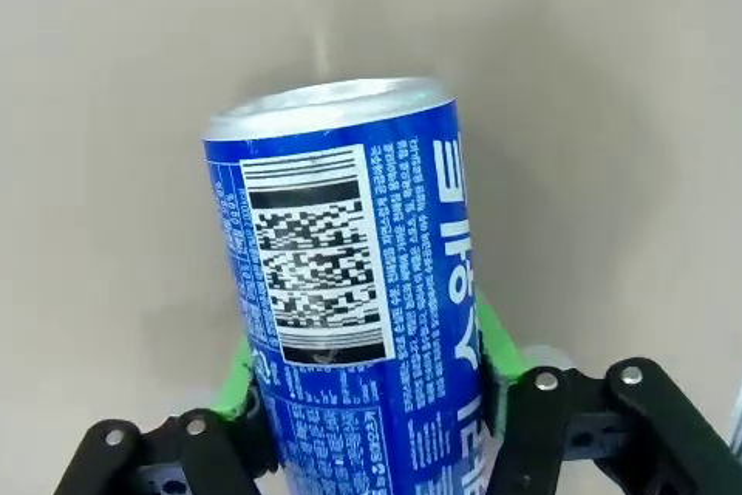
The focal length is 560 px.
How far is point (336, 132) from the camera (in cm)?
8.7
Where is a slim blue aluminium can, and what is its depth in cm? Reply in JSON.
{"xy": [339, 177], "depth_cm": 8.8}
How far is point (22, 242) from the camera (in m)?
0.15
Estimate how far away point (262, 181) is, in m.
0.09
